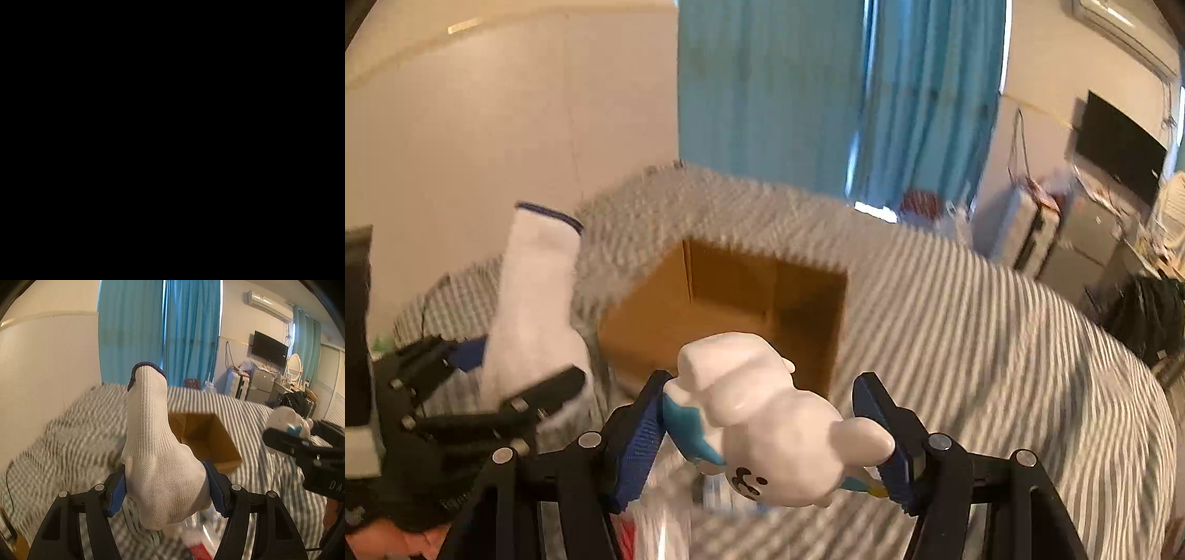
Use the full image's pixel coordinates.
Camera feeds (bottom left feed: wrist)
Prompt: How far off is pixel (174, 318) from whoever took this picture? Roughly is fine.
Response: Somewhere near 65in.

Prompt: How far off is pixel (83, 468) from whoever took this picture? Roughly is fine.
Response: Somewhere near 11in.

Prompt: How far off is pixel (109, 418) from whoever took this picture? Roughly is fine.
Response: Somewhere near 19in.

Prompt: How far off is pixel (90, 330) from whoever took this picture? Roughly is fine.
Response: Somewhere near 20in.

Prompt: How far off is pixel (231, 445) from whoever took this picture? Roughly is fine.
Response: Somewhere near 11in.

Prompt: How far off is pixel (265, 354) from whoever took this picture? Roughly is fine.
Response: Somewhere near 58in.

